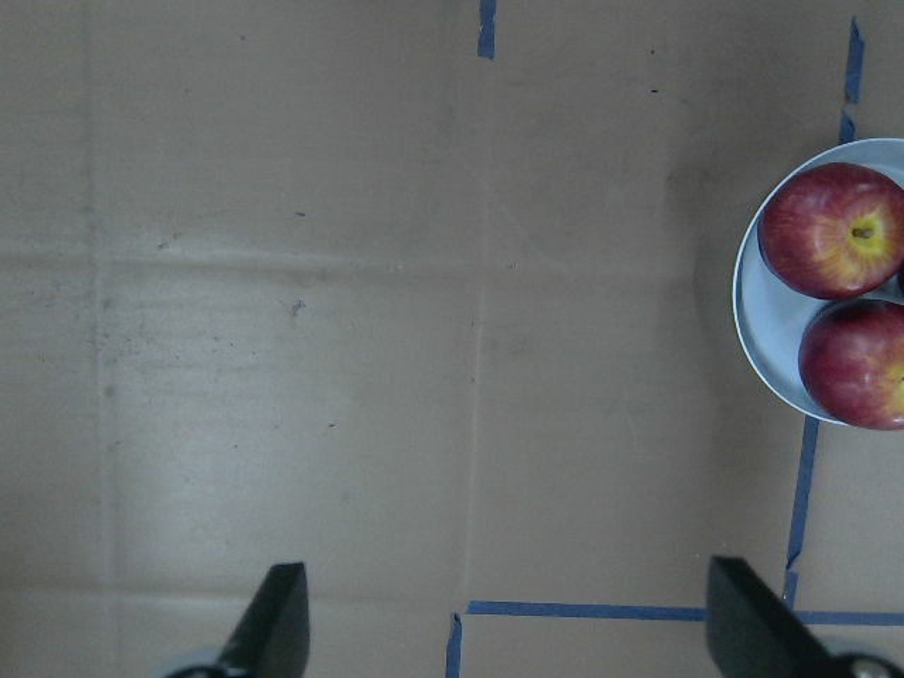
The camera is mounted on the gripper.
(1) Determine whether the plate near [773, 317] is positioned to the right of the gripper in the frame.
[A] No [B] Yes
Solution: B
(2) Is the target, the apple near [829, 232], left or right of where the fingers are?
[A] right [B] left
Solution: A
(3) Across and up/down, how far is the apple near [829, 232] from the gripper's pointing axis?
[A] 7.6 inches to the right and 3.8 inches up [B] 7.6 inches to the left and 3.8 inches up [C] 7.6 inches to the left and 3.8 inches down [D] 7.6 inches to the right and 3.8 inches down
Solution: A
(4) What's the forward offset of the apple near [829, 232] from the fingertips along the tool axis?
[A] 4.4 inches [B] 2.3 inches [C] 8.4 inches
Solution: C
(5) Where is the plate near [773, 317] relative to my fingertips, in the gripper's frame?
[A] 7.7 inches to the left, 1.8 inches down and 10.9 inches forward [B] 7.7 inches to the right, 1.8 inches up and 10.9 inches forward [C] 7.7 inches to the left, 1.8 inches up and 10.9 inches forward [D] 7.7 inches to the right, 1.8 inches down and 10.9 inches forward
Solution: B
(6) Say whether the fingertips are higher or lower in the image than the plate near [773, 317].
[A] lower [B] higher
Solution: A
